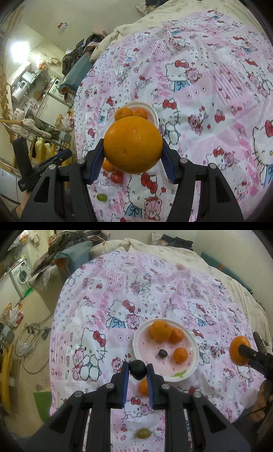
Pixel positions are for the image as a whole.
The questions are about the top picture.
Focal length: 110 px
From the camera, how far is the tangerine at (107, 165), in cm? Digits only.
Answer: 27.2
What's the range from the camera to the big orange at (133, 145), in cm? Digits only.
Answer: 9.2
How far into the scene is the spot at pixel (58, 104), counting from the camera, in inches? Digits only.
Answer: 87.1
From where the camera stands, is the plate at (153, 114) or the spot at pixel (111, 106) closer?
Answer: plate at (153, 114)
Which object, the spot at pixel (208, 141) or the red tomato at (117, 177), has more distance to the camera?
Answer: red tomato at (117, 177)
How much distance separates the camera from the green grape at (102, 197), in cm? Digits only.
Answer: 23.2
